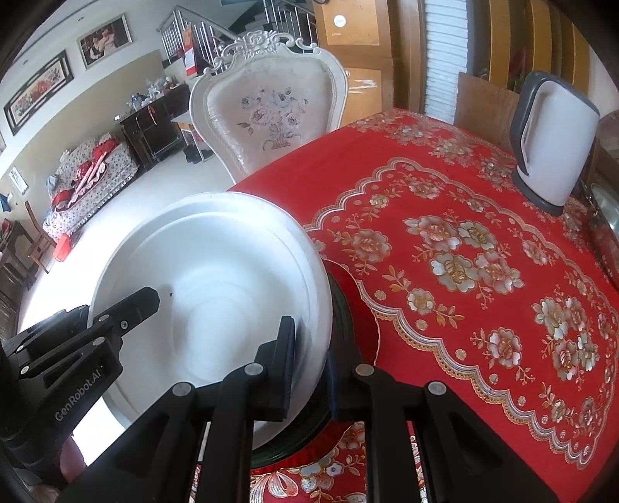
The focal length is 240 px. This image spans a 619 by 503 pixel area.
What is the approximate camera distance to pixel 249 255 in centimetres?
15.2

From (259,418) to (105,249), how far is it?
94.73 inches

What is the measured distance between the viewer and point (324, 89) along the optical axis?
59.4 cm

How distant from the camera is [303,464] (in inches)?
4.33

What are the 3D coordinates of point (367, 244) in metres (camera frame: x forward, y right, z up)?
(0.269, 0.070, 0.021)

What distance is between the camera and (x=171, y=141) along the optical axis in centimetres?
245.1

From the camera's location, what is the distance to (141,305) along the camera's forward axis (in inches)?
4.71

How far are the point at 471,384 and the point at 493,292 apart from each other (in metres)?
0.107

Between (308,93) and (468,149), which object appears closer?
(468,149)

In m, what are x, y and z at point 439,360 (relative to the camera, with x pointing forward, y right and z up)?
(0.180, 0.121, -0.089)

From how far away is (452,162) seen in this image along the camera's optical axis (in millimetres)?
357

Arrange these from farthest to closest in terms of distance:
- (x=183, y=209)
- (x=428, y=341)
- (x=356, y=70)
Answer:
1. (x=356, y=70)
2. (x=428, y=341)
3. (x=183, y=209)

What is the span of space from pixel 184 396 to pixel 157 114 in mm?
3275

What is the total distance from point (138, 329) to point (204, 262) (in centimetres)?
7.1

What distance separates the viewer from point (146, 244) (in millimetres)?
139

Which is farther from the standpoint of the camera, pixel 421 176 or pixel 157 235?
pixel 421 176

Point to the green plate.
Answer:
(342, 310)

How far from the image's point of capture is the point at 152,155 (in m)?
2.353

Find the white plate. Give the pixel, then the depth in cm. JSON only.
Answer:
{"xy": [217, 279], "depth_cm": 16.5}
